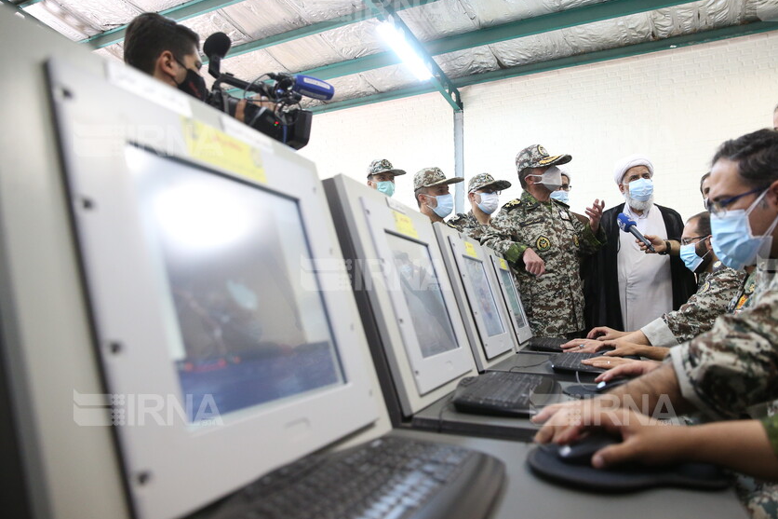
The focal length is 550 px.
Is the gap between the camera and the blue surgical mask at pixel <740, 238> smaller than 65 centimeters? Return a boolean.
False

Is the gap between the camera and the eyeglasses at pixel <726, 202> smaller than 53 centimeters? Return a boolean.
False

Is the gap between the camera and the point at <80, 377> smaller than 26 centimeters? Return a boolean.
False

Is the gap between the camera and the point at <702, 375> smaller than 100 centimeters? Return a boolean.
True

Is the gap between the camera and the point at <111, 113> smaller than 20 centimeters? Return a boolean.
False

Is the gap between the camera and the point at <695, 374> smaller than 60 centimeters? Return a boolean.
False

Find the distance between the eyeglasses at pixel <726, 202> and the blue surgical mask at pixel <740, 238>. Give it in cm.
6.9

